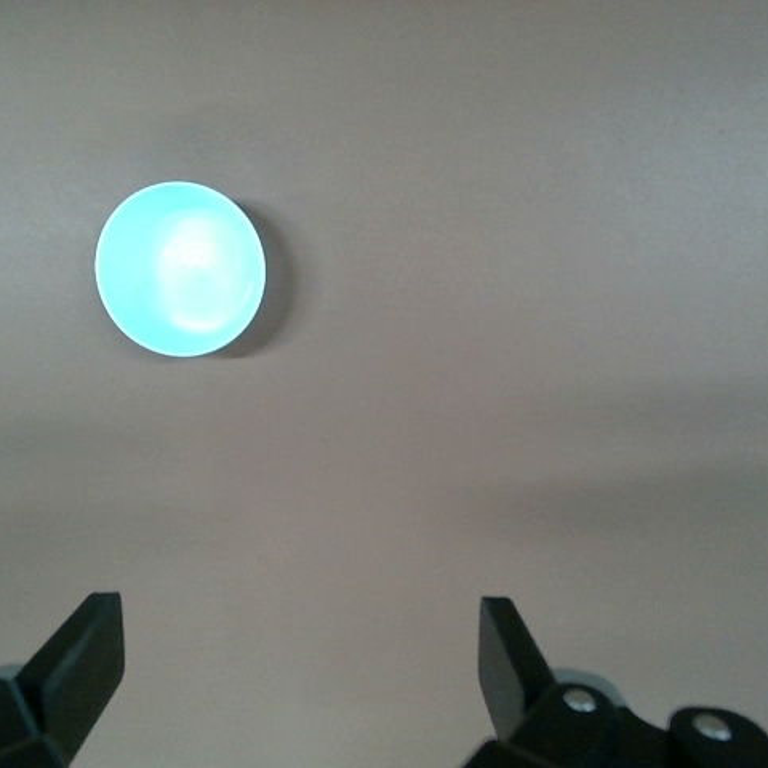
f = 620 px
> Please give the horizontal and the vertical move that line up the jaws with the blue bowl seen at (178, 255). In cm, please. Answer in a sentence.
Lining the jaws up with the blue bowl requires a translation of 11.4 centimeters to the left and 12.3 centimeters up.
> How far should the end effector advance along its axis to be level with the blue bowl (cm)? Answer in a sentence.
The fingertips would draw even with the blue bowl after a forward move of 31.9 centimeters.
